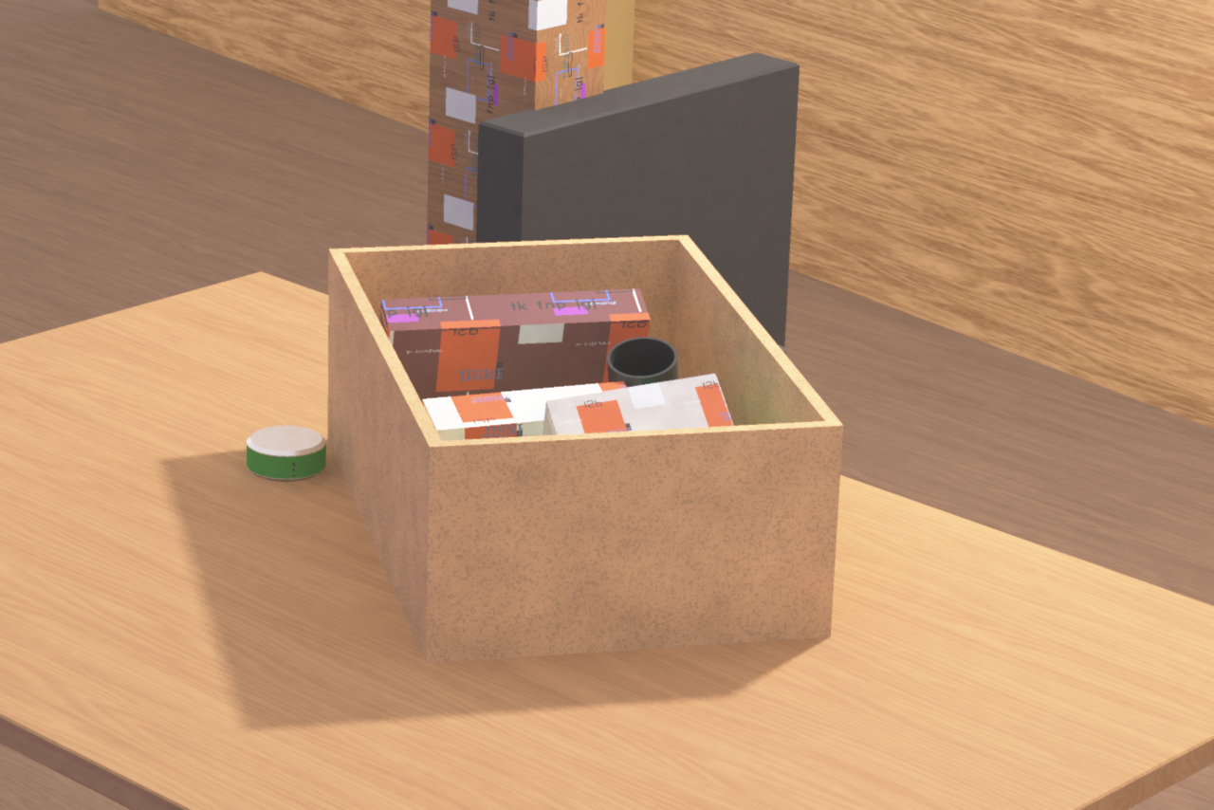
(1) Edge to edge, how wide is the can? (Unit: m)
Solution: Roughly 0.08 m.
